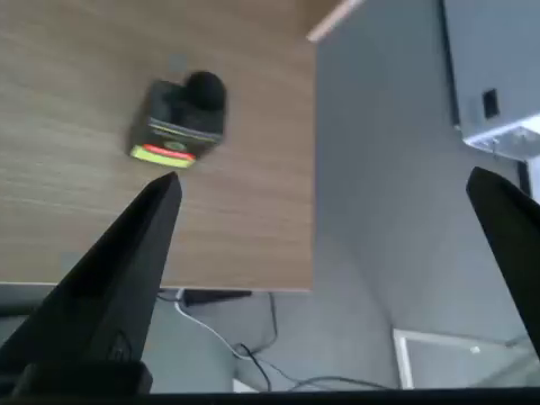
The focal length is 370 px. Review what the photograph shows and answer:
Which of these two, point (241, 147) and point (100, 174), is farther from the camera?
point (241, 147)

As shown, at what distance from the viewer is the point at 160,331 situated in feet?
3.372

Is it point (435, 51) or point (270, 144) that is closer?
point (270, 144)

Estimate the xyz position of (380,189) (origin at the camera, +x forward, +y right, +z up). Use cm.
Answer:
(156.8, 48.6, 5.8)

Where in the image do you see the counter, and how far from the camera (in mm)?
[47, 214], 312 mm

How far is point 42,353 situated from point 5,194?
0.289m

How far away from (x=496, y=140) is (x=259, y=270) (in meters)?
1.942

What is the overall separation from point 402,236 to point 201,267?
53.97 inches

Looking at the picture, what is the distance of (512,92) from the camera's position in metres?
1.659

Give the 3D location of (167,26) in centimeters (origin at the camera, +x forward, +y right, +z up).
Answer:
(39.5, -10.9, 18.8)

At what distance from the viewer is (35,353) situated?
67 mm

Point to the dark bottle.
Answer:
(180, 122)

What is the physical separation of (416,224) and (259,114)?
4.603ft

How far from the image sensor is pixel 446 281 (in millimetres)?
1670

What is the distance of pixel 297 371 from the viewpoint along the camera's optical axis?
1199 mm

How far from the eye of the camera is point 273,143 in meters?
0.441

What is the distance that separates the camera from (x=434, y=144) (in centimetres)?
182.9

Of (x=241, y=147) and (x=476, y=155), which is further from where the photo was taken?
(x=476, y=155)

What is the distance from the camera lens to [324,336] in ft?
4.195
